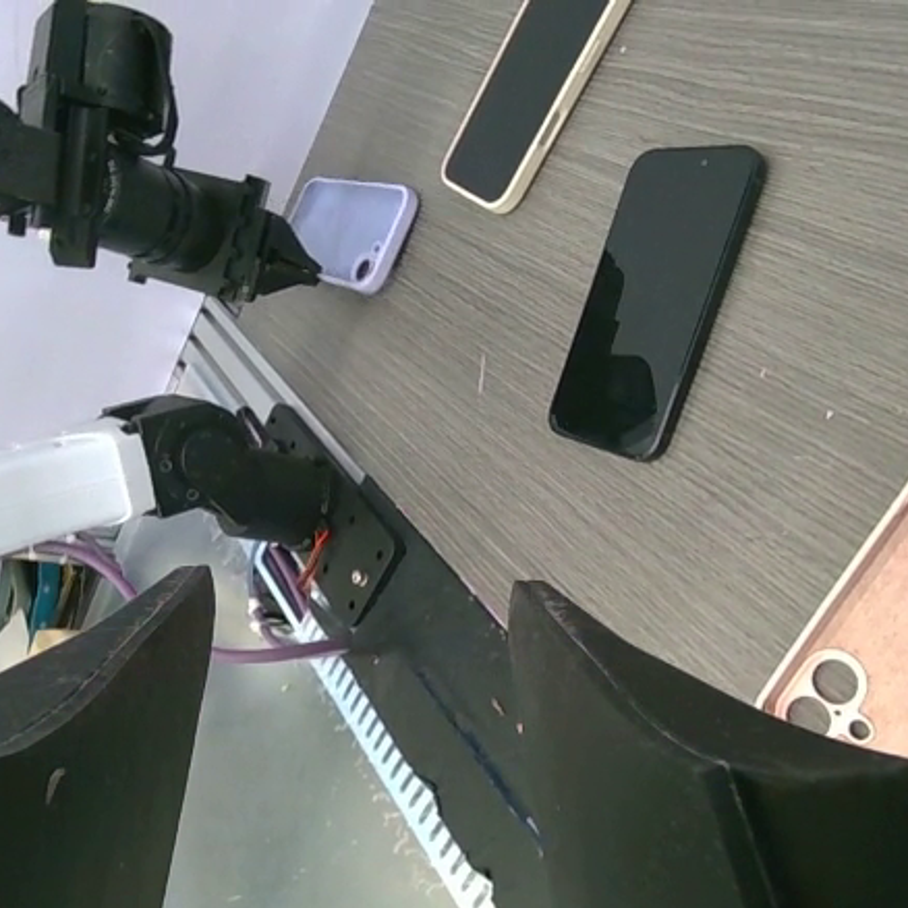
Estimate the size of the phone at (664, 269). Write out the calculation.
True span ≈ 14.5 cm
Edges: (602, 449), (707, 147)
Span in pixels = √((707 − 602)² + (449 − 147)²) = 320 px
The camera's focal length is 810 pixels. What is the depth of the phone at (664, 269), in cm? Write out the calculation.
Distance from the camera = focal length × true span ÷ span in pixels = 810 × 14.5 ÷ 320 = 36.7 cm
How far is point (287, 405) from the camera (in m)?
0.635
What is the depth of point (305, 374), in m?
0.629
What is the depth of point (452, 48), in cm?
54.7
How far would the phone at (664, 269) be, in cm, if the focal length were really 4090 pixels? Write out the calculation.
Distance from the camera = focal length × true span ÷ span in pixels = 4090 × 14.5 ÷ 320 = 185.3 cm
